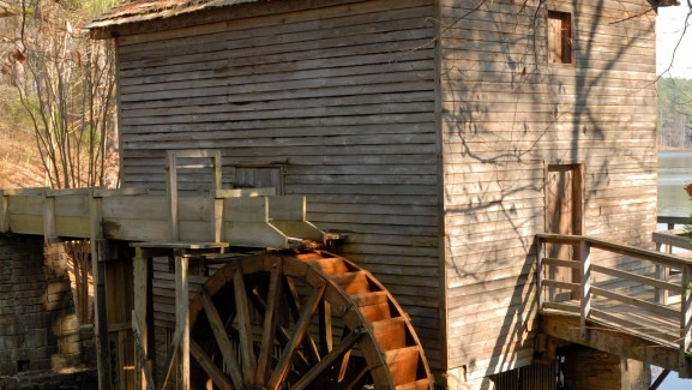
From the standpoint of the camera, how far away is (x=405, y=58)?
35.6ft

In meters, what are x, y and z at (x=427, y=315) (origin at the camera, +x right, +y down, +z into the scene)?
(0.86, 1.27, 10.77)

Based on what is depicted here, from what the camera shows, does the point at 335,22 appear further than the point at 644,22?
No

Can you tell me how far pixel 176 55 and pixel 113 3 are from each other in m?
5.77

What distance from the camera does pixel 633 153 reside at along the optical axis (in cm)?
1342

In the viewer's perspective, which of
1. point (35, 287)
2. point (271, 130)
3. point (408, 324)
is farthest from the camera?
point (35, 287)

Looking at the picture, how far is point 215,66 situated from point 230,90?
0.40 meters

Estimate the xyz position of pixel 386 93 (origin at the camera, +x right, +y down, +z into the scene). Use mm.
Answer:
(438, -1087, 11020)

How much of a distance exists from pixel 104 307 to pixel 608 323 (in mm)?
5722

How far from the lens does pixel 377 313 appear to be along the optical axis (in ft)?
33.2

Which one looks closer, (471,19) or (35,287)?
(471,19)

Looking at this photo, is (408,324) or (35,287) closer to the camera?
(408,324)

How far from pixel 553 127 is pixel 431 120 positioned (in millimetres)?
2155

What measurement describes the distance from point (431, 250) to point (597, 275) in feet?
9.68

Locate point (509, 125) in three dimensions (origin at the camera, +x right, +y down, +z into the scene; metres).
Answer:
(1.82, -0.77, 11.48)

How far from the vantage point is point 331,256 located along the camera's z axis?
10.9 meters

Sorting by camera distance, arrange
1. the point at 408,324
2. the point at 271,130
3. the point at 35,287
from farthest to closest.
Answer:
1. the point at 35,287
2. the point at 271,130
3. the point at 408,324

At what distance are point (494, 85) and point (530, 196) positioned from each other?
1370mm

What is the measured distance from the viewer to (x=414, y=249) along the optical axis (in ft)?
35.6

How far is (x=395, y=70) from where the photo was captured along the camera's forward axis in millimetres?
10939

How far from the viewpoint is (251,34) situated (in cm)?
1221

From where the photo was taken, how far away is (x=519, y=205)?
11.6 m

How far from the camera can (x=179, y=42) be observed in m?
13.0
